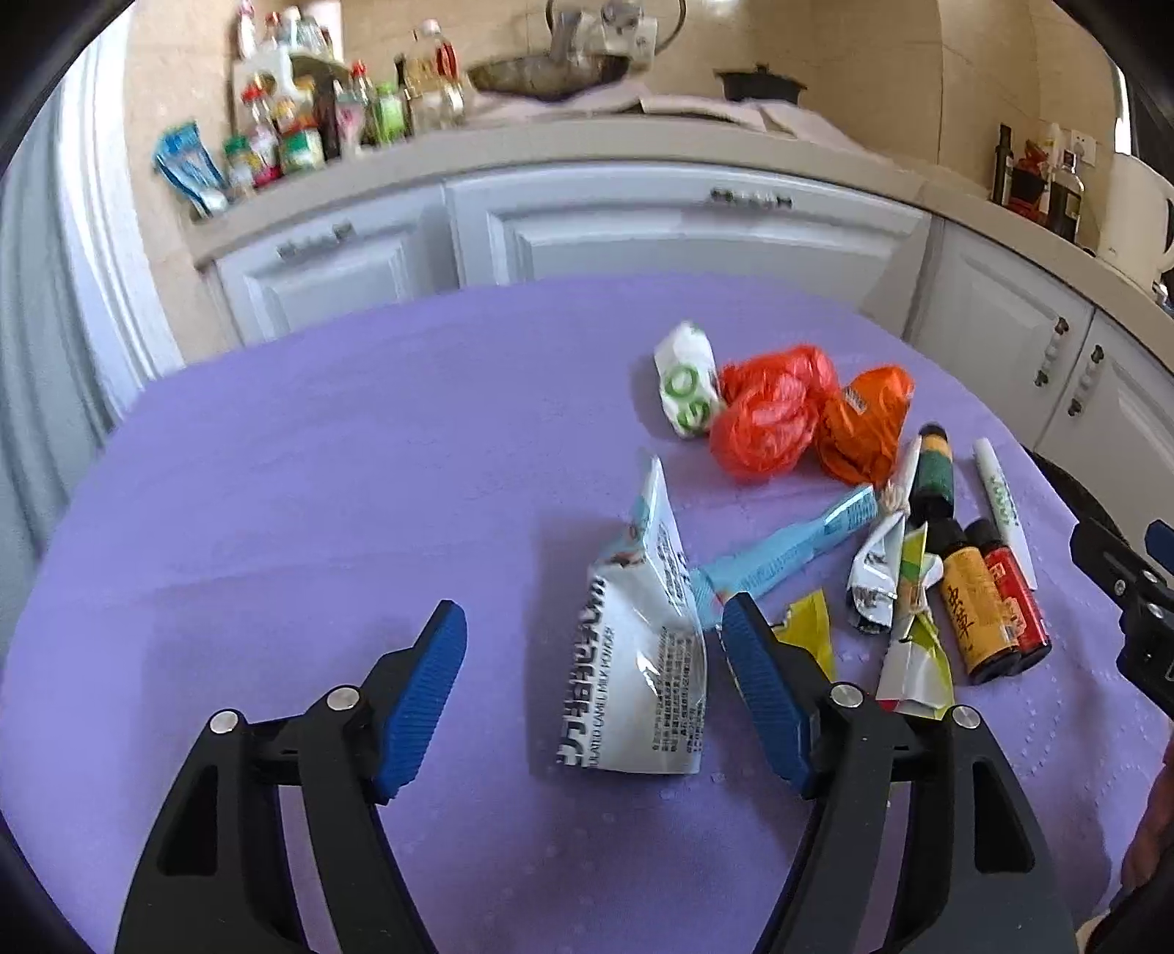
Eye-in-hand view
Jaw opening for the white packet seen at x=633, y=710? -> 3.3 cm
What depth would a depth sensor at the camera report for the white packet seen at x=633, y=710? -> 10.7 cm
